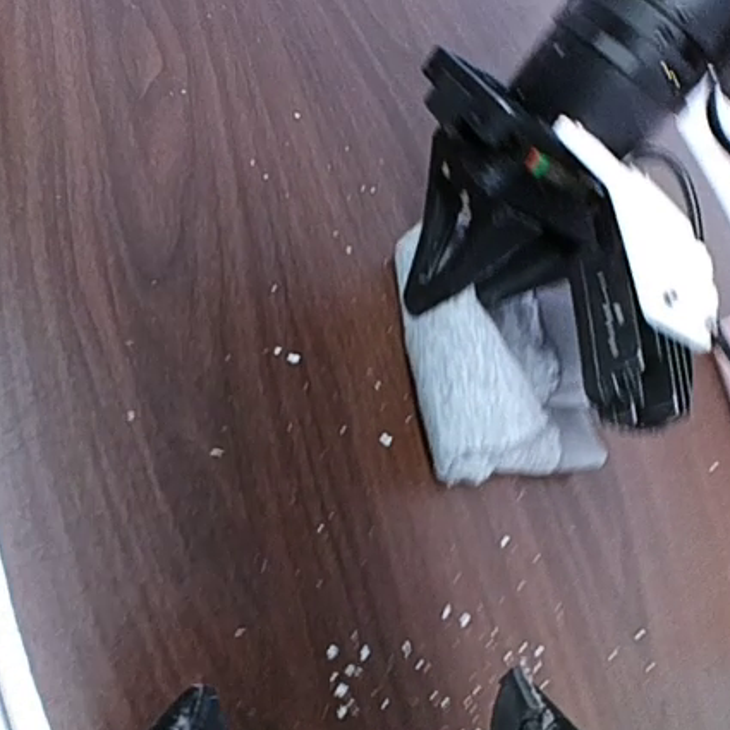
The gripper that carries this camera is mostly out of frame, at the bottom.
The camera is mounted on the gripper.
Query: In the left-right direction, how far is the fabric at (505, 409) from the fingers?
Result: 58 mm right
Query: Still short of the fabric at (505, 409) after the jaws advance 300 mm straight ahead?
Result: no
